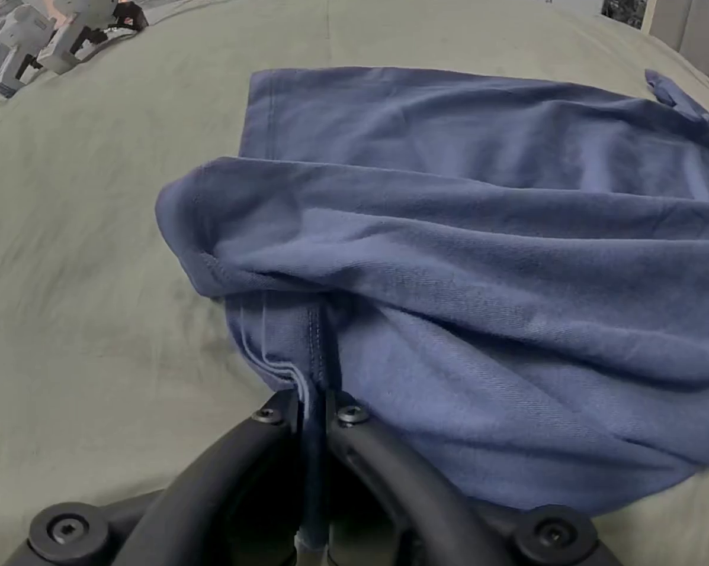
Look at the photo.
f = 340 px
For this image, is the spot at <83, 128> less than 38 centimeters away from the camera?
Yes
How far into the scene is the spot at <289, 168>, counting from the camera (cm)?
14.0 centimeters
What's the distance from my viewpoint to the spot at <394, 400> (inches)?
4.0 inches
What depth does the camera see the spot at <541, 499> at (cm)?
8.4 centimeters
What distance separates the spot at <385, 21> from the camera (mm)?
331 millimeters
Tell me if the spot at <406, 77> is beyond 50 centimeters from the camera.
No
